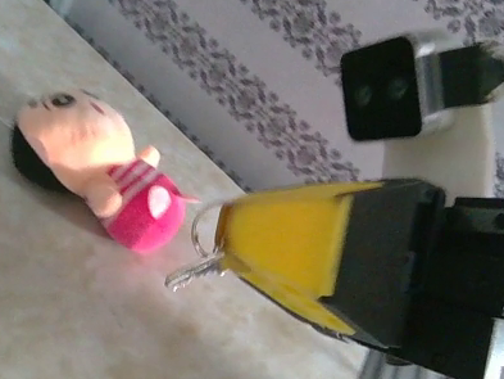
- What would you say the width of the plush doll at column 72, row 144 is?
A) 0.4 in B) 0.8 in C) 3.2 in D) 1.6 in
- C)
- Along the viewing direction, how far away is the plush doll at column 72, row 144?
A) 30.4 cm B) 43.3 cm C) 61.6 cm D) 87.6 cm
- B)
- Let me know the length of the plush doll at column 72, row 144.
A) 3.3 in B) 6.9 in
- B)
